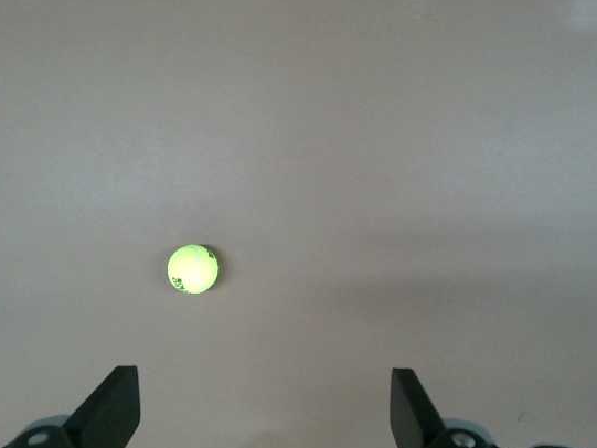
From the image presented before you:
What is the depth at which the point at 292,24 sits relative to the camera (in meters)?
0.606

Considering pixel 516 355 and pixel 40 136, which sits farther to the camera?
pixel 516 355

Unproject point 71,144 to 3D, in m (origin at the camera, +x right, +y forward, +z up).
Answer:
(-0.326, 0.607, 0.115)

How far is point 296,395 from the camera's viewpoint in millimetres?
645

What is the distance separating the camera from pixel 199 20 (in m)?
0.602

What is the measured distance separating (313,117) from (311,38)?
111 mm

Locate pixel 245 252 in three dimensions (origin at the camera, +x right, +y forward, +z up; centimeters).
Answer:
(-7.8, 62.6, -4.2)

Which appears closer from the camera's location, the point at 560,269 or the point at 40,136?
the point at 40,136

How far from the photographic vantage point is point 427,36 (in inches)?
24.15

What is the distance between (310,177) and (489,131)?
269 millimetres

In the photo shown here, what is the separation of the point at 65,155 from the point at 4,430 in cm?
42.9

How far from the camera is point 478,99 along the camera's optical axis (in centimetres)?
62.2

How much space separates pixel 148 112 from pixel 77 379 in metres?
0.412

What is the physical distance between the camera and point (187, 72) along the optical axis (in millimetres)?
606

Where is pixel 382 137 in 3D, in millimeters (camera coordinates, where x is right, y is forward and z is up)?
(121, 621, 125)

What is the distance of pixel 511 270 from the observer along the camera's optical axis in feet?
2.108

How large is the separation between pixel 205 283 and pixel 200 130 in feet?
0.711

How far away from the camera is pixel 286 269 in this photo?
2.068ft

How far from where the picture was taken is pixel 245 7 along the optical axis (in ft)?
1.977

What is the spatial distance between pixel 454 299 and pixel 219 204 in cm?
37.7
